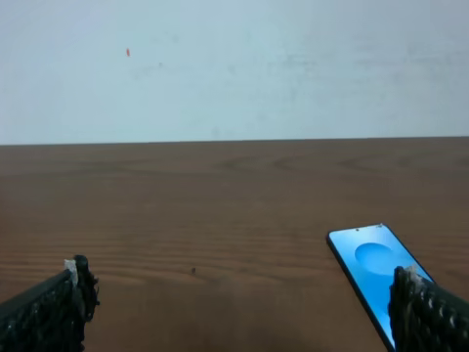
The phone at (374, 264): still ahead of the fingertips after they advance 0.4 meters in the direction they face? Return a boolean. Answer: false
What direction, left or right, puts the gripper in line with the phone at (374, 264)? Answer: Right, that's it.
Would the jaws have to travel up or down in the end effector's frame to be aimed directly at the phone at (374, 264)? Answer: Shift down.
